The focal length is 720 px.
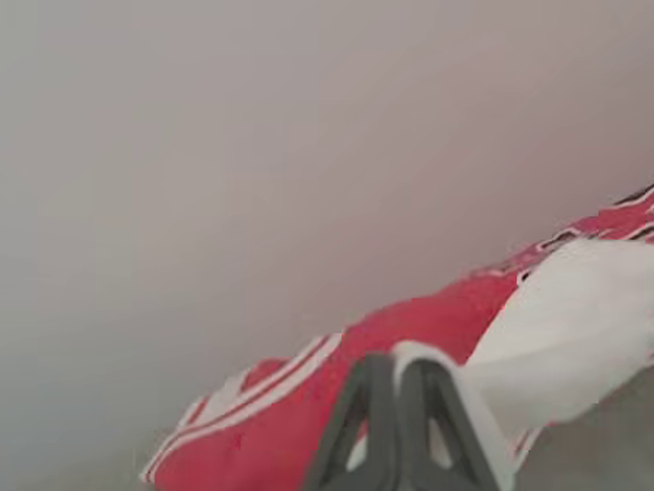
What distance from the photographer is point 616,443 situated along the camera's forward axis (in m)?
0.193

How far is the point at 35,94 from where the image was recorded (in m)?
0.325

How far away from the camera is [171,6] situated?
0.314 metres

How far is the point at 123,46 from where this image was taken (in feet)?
1.048

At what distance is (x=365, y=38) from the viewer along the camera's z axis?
34.2cm

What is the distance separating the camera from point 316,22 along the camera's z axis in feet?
1.086
